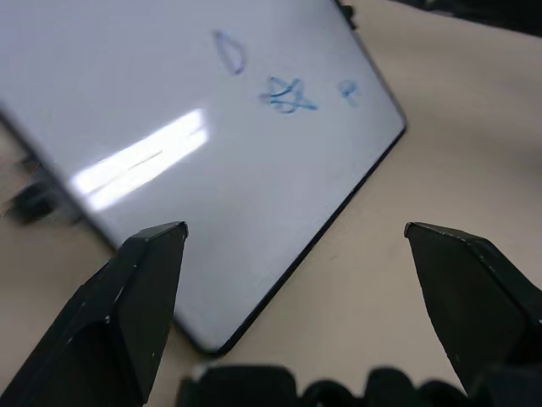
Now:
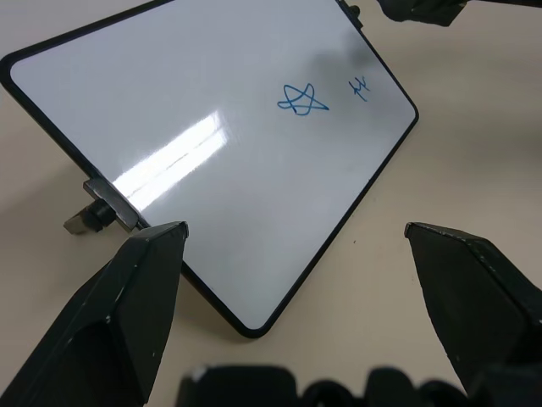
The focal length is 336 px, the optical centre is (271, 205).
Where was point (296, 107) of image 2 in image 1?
[282, 103]
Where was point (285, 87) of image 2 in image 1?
[271, 80]
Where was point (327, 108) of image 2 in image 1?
[315, 108]
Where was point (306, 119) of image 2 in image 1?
[291, 118]
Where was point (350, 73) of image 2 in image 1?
[339, 75]
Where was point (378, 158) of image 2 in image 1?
[363, 166]
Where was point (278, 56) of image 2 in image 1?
[266, 47]
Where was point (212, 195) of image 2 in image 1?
[184, 193]
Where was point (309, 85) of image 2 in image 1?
[297, 80]
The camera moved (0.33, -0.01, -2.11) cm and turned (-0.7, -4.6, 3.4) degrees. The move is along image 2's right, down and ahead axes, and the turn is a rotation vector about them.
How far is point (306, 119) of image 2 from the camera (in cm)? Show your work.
Same point in image 1: (291, 118)
Lens distortion: small
With the camera's turn undone = (291, 118) rotated by (0.7, 4.6, -3.4) degrees = (313, 111)
Shift in y = 111 - 119 = -8 px, too small to triangulate
Estimated depth ≈ 25.1 cm
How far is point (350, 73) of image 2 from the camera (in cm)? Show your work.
Same point in image 1: (339, 75)
Lens distortion: small
With the camera's turn undone = (339, 75) rotated by (0.7, 4.6, -3.4) degrees = (360, 63)
Shift in x = 360 - 350 = 10 px
Pixels from centre = 360 - 271 = 89 px
Depth = (focal length * move right - pixels from centre * move ahead) / shift = (336 * 0.33 - 89 * (-2.11)) / 10 = (110.88 - (-187.79)) / 10 = 298.67 / 10 = 29.9 cm
